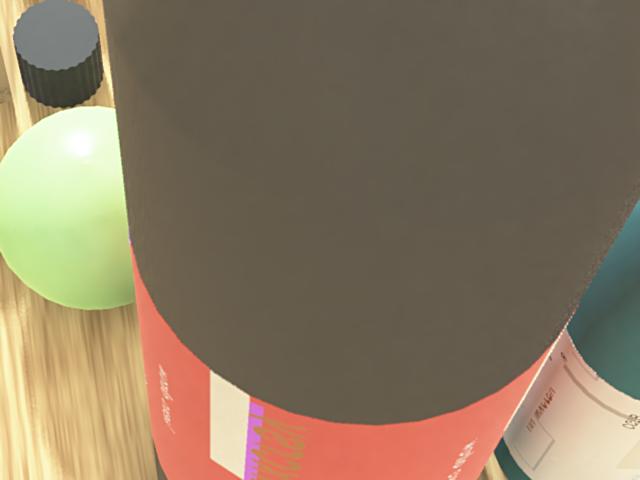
1. Measure the straight-line distance from the cap seen at (59, 53) to the ball seen at (68, 211). Report lengths in mm.
76
2. Measure the straight-line distance from the spot at pixel (52, 270) to the spot at pixel (389, 158). Report lengths in mm.
225
3. Measure the straight-line distance from the spot at pixel (358, 194) to the spot at pixel (179, 381). Report lengths in mm.
108
